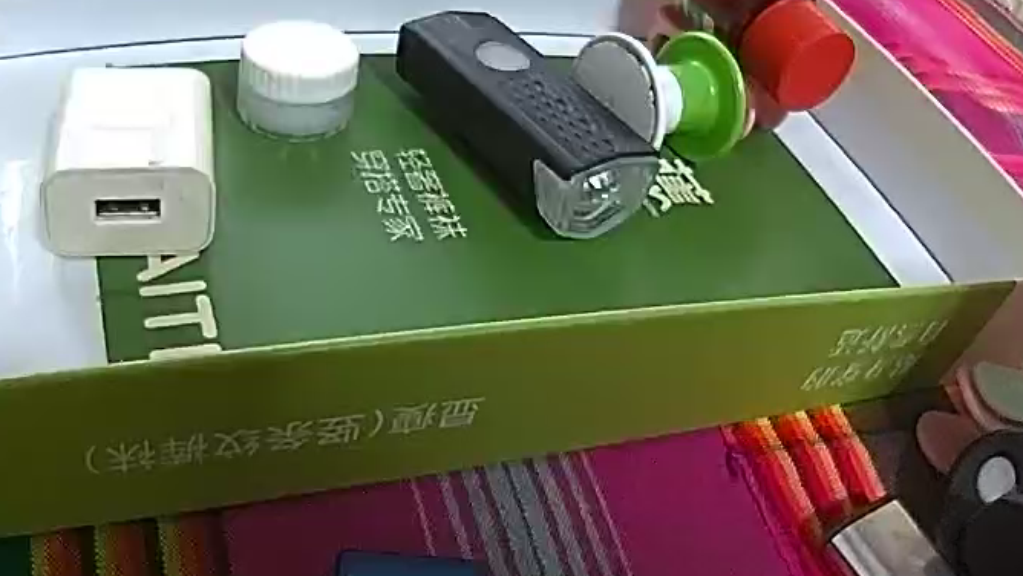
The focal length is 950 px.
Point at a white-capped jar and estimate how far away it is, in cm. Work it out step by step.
Location: (302, 80)
Edges: (239, 74), (355, 86)
Span in the image = sqrt((355 - 239)^2 + (86 - 74)^2) = 117 px
Actual span ≈ 2.5 cm
Distance = focal length * actual span / span in the image = 950 * 2.5 / 117 = 20.3 cm
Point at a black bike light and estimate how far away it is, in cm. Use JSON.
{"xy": [532, 126], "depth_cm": 18.7}
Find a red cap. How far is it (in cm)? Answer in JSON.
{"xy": [769, 26], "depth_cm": 21.0}
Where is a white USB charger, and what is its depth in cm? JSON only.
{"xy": [134, 157], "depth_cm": 16.2}
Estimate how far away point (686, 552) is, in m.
0.155
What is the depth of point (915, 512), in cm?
17.0
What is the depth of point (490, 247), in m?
0.192
